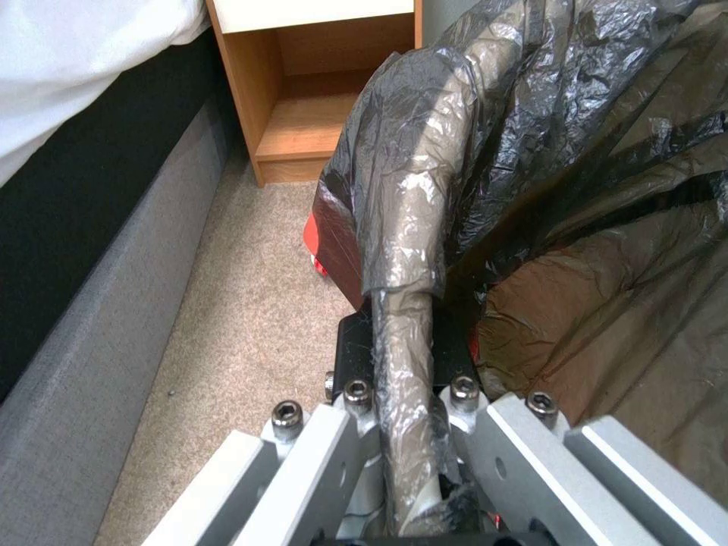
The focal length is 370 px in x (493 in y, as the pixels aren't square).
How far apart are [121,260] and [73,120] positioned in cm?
15.3

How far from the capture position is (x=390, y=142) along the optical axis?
0.417 ft

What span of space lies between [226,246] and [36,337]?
14.37 inches

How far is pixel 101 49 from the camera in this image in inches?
17.13

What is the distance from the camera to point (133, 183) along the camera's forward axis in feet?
1.83

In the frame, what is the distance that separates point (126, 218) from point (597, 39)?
623 millimetres

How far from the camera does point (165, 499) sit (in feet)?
1.68

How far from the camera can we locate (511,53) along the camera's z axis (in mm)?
132

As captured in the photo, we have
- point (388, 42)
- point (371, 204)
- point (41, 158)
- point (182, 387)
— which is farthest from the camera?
point (388, 42)

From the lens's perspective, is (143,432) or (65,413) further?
(143,432)

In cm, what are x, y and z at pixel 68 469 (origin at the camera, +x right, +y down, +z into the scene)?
(-36.0, 17.8, 44.9)

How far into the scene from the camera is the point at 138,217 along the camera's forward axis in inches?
22.57

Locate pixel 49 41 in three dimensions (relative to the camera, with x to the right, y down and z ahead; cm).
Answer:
(-32.4, -18.2, 37.9)

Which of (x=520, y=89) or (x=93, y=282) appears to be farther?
(x=93, y=282)

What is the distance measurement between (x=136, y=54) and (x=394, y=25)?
63.3 cm

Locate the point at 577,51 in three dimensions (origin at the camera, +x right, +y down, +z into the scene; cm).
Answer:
(7.8, -6.1, 13.3)

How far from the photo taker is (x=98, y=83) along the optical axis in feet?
1.49

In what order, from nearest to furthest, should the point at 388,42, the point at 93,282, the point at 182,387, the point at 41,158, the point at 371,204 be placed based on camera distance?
1. the point at 371,204
2. the point at 41,158
3. the point at 93,282
4. the point at 182,387
5. the point at 388,42

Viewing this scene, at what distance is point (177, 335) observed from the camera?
65.9 cm

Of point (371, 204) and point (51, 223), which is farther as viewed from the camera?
point (51, 223)

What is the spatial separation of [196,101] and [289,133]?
0.677 feet

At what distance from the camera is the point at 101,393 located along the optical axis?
0.50m

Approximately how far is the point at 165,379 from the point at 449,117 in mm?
630
